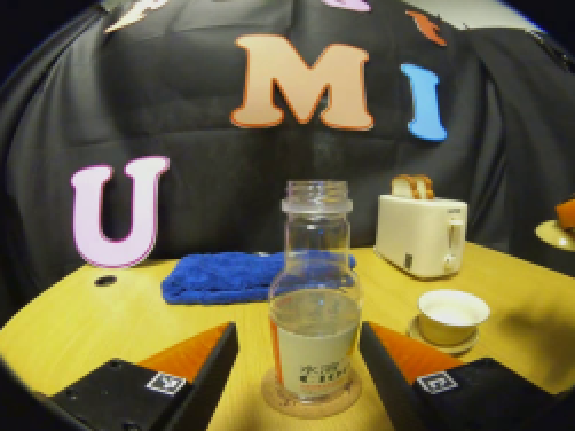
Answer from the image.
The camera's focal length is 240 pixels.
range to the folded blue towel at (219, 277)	345 mm
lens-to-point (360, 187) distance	560 mm
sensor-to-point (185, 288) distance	309 mm
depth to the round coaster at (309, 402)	118 mm
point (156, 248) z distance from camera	498 mm
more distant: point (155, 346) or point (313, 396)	Point (155, 346)
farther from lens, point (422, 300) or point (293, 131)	Point (293, 131)
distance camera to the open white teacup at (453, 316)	186 mm
